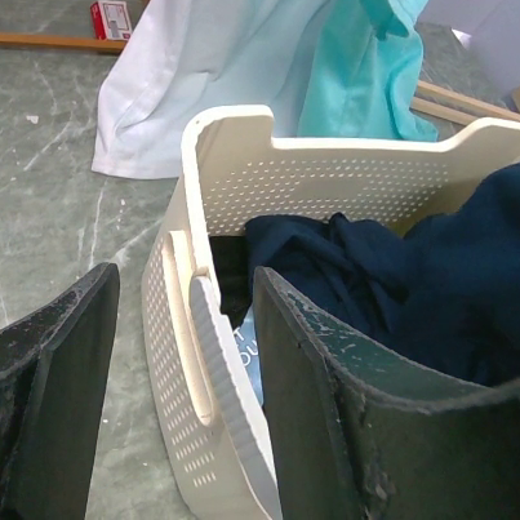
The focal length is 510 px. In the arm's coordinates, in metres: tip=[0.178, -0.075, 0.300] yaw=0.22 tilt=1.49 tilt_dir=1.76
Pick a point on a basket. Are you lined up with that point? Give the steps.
Basket: at (244, 174)
Spot straight below the gripper: (70, 451)
Gap right in the picture ~ 0.093 m
Gap up in the picture ~ 0.187 m
Picture right, in the arm's axes = (cos(yaw), sin(yaw)) = (cos(0.22), sin(0.22)) = (0.976, 0.218)
Picture up, in the arm's axes = (-sin(yaw), cos(yaw)) = (-0.218, 0.976)
Move = gap right * picture right + gap up * picture up = 0.093 * (0.976, 0.218) + 0.187 * (-0.218, 0.976) = (0.050, 0.203) m
Target = tip + move = (0.178, -0.075) + (0.050, 0.203) = (0.228, 0.128) m
Length of the move = sqrt(0.050**2 + 0.203**2) = 0.209 m
Lined up (within 0.02 m)? 0.209 >= 0.02, so no
